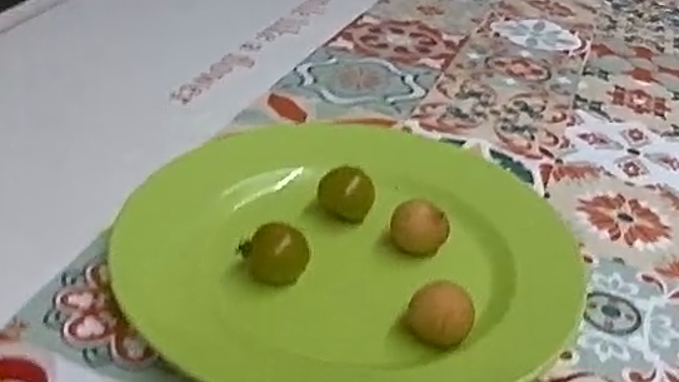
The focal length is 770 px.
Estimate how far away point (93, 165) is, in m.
0.44
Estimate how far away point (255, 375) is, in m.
0.29
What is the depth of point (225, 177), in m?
0.40
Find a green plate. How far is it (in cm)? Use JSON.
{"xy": [485, 336], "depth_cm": 31.7}
